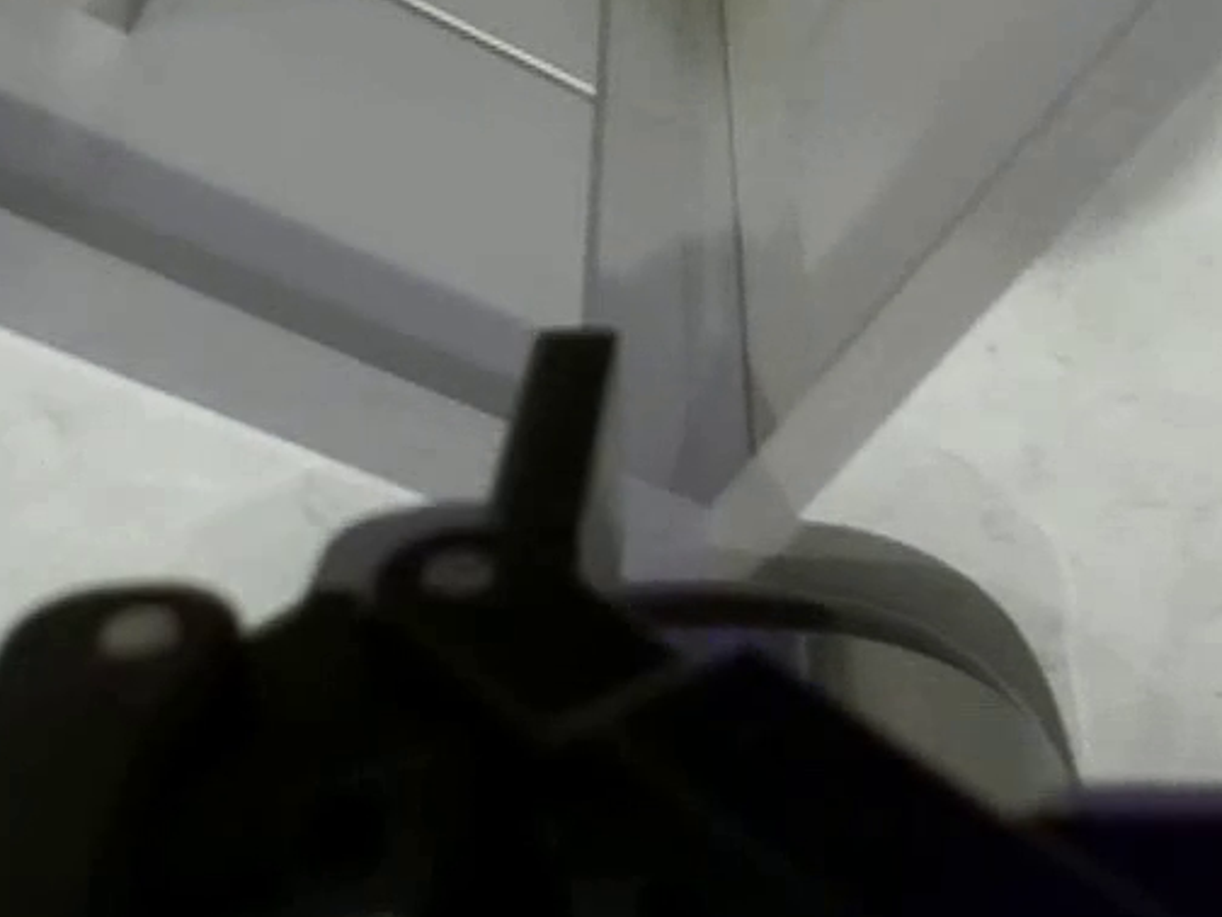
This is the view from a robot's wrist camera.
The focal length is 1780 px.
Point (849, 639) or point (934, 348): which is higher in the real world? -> Point (849, 639).
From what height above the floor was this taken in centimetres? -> 29.3 cm.
